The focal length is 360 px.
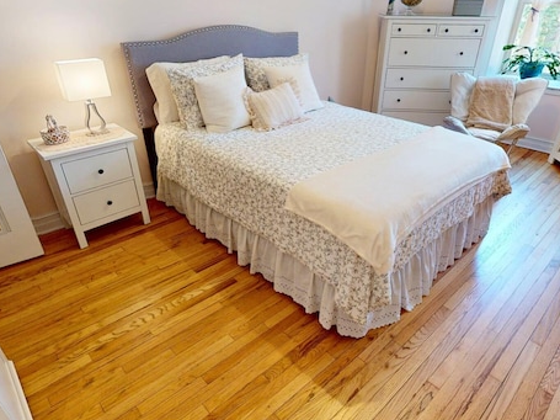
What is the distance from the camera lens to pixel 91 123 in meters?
2.55

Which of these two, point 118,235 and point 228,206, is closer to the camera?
point 228,206

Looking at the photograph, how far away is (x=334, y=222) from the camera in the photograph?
1.51 m

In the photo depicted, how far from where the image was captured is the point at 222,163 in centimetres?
206

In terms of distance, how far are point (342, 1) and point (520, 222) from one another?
2624 millimetres

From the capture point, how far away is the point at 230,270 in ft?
7.27

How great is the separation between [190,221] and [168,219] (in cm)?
21

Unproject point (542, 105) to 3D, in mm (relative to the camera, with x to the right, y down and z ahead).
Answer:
(2825, -1127, 3744)

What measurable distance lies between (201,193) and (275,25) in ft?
5.92

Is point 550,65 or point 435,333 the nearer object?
point 435,333

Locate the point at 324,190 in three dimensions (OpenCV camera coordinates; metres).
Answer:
(0.20, -0.09, 1.60)

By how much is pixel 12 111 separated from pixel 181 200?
1.13 metres

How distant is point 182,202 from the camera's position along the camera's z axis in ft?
8.79

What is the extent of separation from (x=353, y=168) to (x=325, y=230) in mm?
403

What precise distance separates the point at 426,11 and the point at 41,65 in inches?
142

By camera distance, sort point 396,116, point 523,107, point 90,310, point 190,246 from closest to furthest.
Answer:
point 90,310
point 190,246
point 523,107
point 396,116

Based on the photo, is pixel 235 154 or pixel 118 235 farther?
pixel 118 235

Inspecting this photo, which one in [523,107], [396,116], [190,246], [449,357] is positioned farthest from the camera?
[396,116]

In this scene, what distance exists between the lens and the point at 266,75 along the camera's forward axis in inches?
107

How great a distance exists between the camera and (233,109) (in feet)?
7.92

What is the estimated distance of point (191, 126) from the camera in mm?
2455

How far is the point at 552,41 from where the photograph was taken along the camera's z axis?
12.0ft

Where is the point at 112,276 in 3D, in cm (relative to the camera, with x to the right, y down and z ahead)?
(-99, 39, 218)
